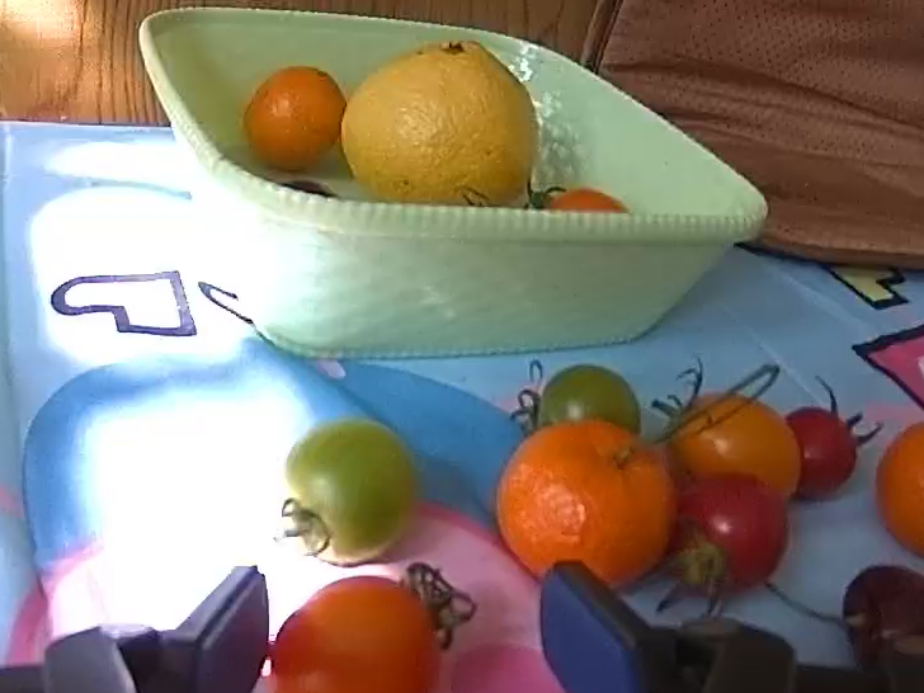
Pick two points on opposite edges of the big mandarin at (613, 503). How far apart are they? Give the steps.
Real span: about 3.9 cm
Endpoints: (499, 489), (677, 512)
Apparent span = sqrt((677 - 499)^2 + (512 - 489)^2) = 179 px
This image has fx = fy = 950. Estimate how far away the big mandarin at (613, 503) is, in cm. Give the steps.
Distance = focal length * real span / apparent span = 950 * 3.9 / 179 = 20.7 cm
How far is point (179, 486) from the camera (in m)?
0.20
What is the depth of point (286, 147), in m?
0.32
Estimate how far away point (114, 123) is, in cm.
36.0
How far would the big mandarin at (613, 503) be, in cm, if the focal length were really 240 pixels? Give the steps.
Distance = focal length * real span / apparent span = 240 * 3.9 / 179 = 5.2 cm
